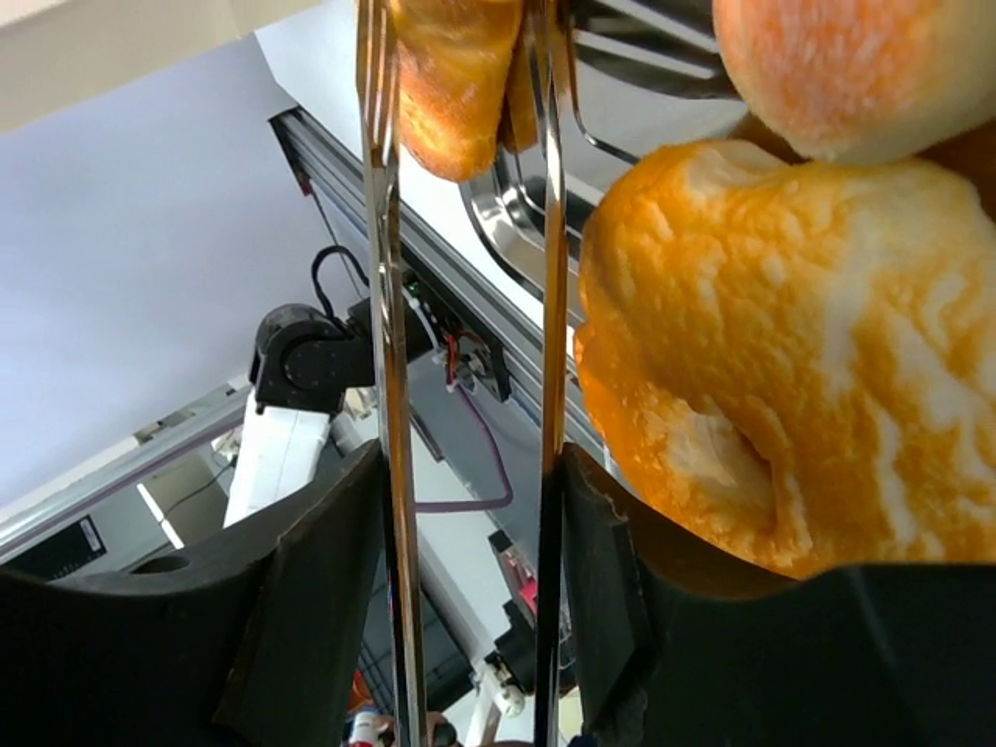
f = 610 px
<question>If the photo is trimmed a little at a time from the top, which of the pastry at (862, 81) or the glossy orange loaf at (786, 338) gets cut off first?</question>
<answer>the pastry</answer>
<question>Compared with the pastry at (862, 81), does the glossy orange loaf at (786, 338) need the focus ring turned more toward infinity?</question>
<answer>yes</answer>
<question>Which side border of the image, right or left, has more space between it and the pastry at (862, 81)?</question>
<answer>left</answer>
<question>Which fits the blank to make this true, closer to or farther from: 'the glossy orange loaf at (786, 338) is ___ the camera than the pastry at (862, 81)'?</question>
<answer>farther from</answer>
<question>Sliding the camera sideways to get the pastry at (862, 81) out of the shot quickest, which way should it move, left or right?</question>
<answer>left</answer>
